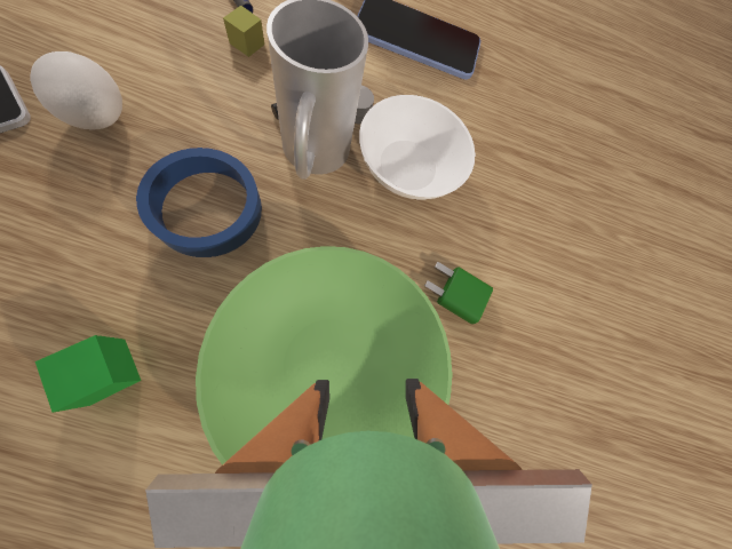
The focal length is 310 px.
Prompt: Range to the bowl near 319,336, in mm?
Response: Somewhere near 262 mm.

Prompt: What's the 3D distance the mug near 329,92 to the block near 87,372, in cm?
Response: 24.8 cm

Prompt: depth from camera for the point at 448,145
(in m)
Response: 0.326 m or so.

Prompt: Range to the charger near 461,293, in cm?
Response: The depth is 28.1 cm.

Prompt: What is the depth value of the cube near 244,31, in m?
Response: About 0.311 m from the camera.

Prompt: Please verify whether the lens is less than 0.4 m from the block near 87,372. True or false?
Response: true

